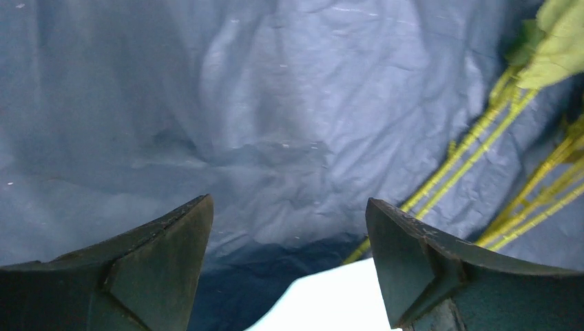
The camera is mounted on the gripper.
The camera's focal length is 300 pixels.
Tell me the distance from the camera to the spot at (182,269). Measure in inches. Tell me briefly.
About 4.3 inches.
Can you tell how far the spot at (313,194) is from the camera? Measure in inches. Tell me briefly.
It's about 8.2 inches away.
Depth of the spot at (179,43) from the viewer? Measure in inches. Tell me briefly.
It's about 6.6 inches away.
